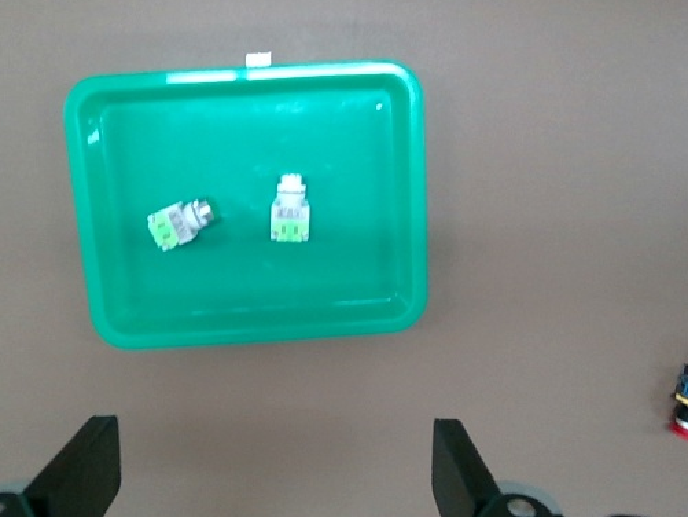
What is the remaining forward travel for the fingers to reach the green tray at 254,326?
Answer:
About 0.364 m.
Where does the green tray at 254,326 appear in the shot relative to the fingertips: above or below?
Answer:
Above.
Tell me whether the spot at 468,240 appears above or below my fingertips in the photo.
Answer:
Above.
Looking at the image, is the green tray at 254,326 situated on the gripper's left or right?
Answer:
Left.
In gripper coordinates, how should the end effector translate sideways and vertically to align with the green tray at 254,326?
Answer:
Left by 0.047 m and down by 0.068 m.
